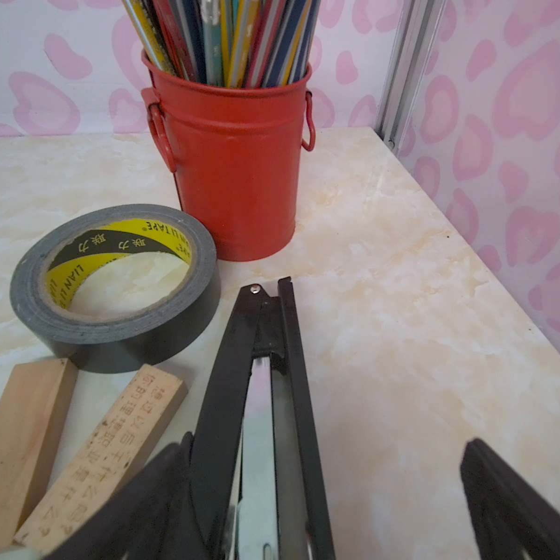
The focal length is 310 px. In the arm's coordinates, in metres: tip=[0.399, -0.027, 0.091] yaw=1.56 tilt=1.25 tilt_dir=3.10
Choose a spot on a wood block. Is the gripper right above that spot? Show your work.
Wood block: pixel (7, 481)
Going straight down, the gripper lands at: (309, 495)
Error right in the image ≈ -0.130 m
Error up in the image ≈ 0.005 m
Image right, in the arm's axes = (cos(yaw), sin(yaw)) = (cos(1.56), sin(1.56)) = (0.011, 1.000)
Image up, in the arm's axes = (-sin(yaw), cos(yaw)) = (-1.000, 0.011)
Move = error right · image right + error up · image up = -0.130 · (0.011, 1.000) + 0.005 · (-1.000, 0.011) = (-0.006, -0.130) m
Goal = tip + move = (0.399, -0.027) + (-0.006, -0.130) = (0.393, -0.157) m
Distance to move = √((-0.006)² + (-0.130)²) = 0.130 m
Lined up (within 0.02 m)? 0.130 ≥ 0.02, so no
